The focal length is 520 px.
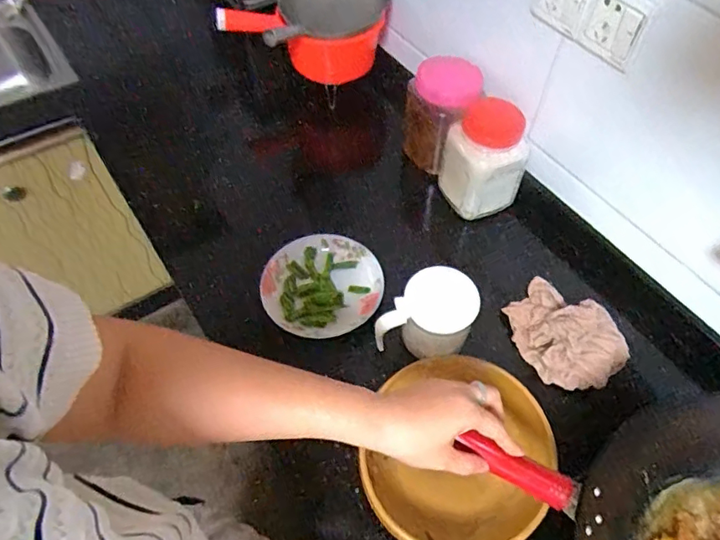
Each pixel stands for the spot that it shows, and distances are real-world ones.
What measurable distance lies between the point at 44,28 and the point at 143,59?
23.6 centimetres

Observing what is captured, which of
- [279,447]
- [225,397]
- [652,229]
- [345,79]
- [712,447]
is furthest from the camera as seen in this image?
[345,79]

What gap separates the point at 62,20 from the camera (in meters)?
1.211

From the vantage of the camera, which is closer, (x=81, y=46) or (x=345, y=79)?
(x=345, y=79)

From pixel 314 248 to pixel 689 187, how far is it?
0.544 m

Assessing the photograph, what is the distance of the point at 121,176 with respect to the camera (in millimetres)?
1185

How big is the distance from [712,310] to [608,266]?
163 mm

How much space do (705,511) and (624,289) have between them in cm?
36.4

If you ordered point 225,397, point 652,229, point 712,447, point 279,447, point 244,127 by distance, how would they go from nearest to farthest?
1. point 225,397
2. point 712,447
3. point 279,447
4. point 652,229
5. point 244,127

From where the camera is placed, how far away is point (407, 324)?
2.218 feet

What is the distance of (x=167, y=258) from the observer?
133.8 cm

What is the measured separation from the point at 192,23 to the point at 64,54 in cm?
37.1

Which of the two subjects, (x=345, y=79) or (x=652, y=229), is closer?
(x=652, y=229)

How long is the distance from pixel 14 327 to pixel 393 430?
276 millimetres

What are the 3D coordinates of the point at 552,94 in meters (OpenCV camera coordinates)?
(0.291, -0.266, 0.762)

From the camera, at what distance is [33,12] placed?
1196mm

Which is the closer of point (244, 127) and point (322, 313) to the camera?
point (322, 313)

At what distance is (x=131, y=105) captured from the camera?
116.0cm

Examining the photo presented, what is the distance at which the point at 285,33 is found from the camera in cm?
89.2

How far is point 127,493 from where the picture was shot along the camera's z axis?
435 mm

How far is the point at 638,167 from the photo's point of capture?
2.417ft

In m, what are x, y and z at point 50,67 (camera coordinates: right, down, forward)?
(-0.718, -0.474, 1.258)

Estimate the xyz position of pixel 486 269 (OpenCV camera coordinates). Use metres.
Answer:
(0.224, -0.002, 0.910)
